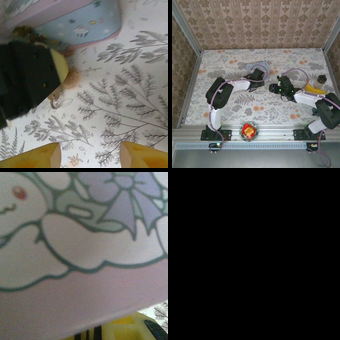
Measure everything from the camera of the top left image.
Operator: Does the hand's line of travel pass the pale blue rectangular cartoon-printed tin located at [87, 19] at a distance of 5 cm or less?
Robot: No.
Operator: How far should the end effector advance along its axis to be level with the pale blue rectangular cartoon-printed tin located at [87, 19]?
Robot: Something like 0.087 m.
